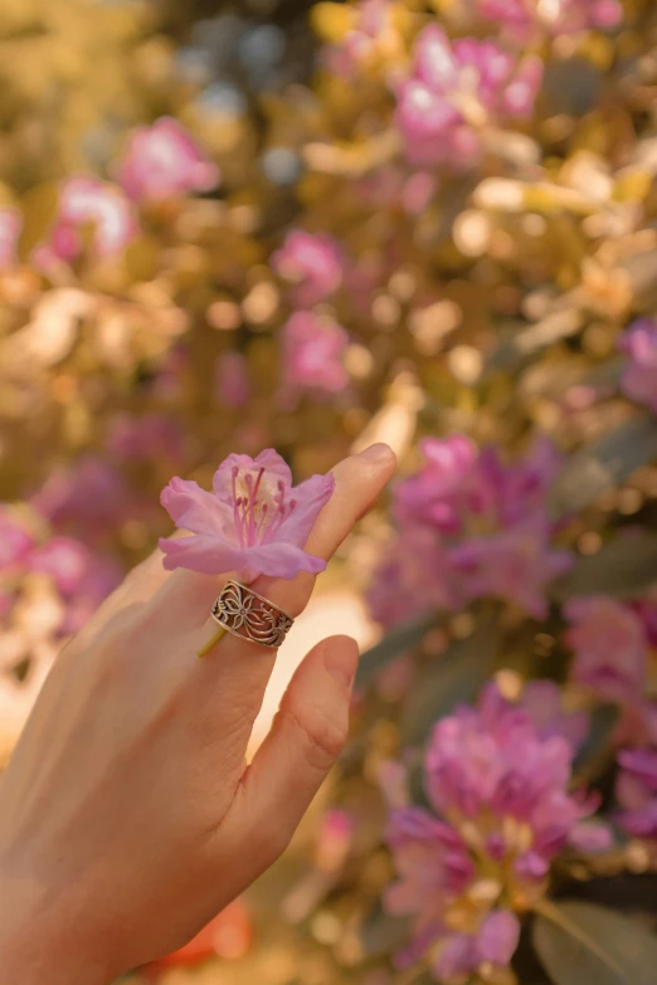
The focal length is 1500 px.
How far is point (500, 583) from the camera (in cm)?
62.6
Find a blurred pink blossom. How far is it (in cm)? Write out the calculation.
Position in the image: (473, 530)
Opposite edges: (378, 618), (556, 452)
Apparent size = sqrt((556 - 378)^2 + (618 - 452)^2) = 243 px
Physical size: about 10.5 cm
Depth = focal length * physical size / apparent size = 1500 * 10.5 / 243 = 64.8 cm
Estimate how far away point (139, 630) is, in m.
0.46
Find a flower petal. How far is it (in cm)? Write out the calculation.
Position in the image: (202, 554)
Opposite edges: (160, 549), (243, 559)
Apparent size = sqrt((243 - 160)^2 + (559 - 549)^2) = 84 px
Physical size: about 2.3 cm
Depth = focal length * physical size / apparent size = 1500 * 2.3 / 84 = 41.1 cm
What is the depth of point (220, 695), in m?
0.44
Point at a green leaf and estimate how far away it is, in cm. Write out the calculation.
Position in the image: (449, 681)
Opposite edges: (402, 742), (497, 619)
Apparent size = sqrt((497 - 402)^2 + (742 - 619)^2) = 155 px
Physical size: about 6.8 cm
Depth = focal length * physical size / apparent size = 1500 * 6.8 / 155 = 65.8 cm
